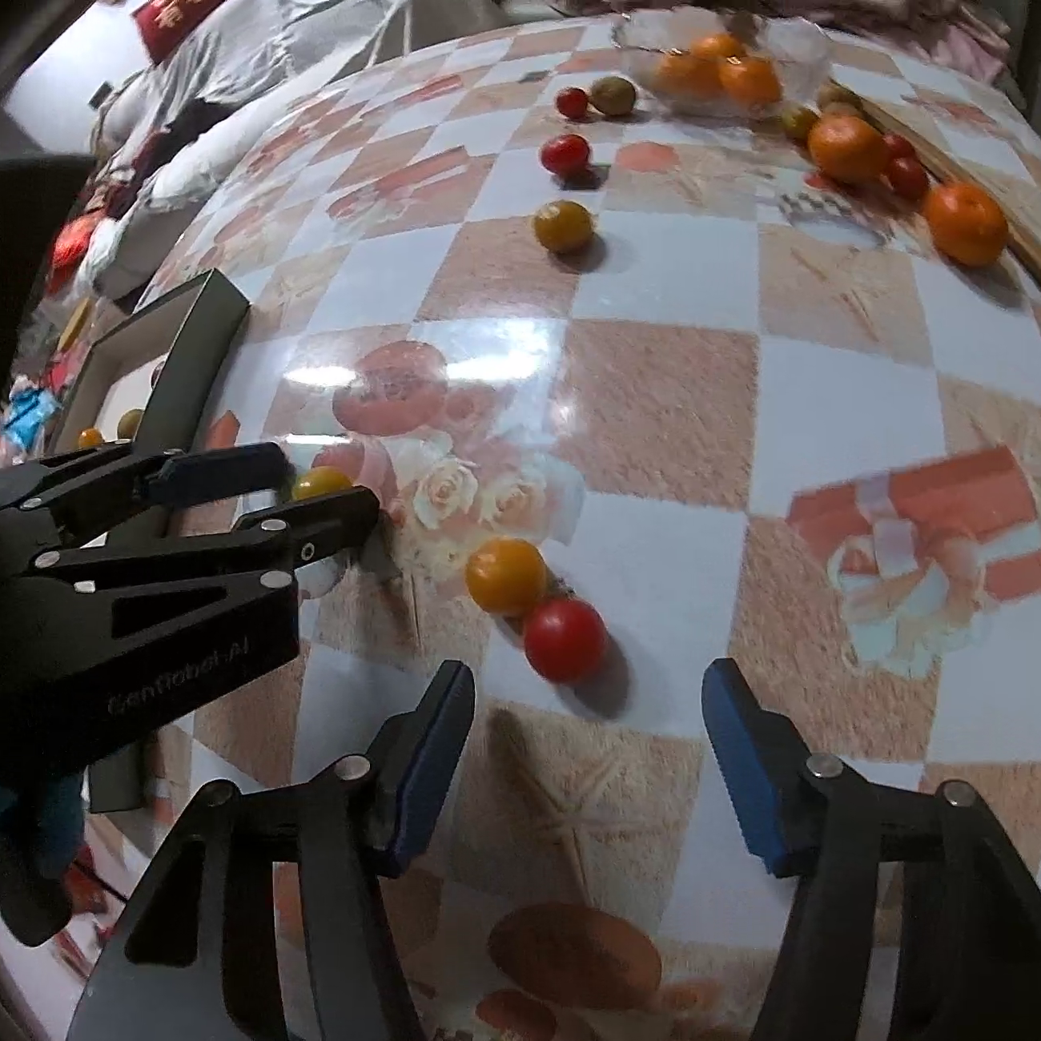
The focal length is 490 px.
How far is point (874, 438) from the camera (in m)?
0.131
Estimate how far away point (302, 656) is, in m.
0.148
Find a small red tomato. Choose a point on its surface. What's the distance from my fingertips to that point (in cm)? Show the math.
Where the fingertips would meet: pixel (590, 682), depth: about 12.9 cm
Small red tomato: pixel (564, 634), depth: about 11.6 cm
Ahead = object depth - fingertip depth = 11.6 - 12.9 = -1.3 cm
Right of the fingertips: about -0.6 cm
Down from the fingertips: about -1.6 cm
Total distance = sqrt(ahead^2 + right^2 + down^2) = sqrt((-1.3)^2 + (-0.6)^2 + (-1.6)^2) = 2.1 cm
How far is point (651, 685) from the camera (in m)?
0.127
